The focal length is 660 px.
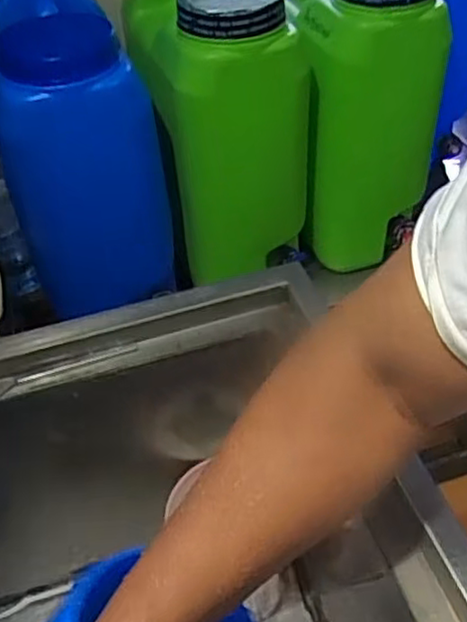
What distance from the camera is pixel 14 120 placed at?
71.2cm

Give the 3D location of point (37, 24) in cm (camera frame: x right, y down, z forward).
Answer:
(-22.2, -32.7, 75.5)

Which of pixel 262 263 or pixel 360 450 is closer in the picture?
pixel 360 450

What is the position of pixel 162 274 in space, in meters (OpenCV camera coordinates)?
(-0.099, -0.052, 0.936)

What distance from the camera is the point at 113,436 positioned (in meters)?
1.028

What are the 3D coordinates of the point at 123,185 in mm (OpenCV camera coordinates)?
(-135, -156, 821)

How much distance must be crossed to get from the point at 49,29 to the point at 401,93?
45.6 centimetres

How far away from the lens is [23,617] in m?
0.881

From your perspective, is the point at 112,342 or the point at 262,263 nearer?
the point at 112,342

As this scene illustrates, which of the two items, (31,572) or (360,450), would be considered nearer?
(360,450)

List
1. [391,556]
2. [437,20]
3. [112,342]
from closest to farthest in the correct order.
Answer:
[391,556] → [112,342] → [437,20]

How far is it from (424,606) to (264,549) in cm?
18.6

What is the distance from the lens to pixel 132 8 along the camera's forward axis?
3.132 feet

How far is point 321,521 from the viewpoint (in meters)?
0.368

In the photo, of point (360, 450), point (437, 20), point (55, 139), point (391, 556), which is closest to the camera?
point (360, 450)

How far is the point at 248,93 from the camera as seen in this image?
77.7 cm

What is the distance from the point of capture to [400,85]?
870 millimetres

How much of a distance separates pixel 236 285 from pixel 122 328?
4.73 inches

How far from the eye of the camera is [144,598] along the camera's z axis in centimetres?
35.6

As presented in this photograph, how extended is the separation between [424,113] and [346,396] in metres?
0.688

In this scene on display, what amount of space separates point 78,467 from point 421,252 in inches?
31.57

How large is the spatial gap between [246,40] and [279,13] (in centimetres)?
5.3

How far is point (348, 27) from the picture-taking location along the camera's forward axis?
796 mm
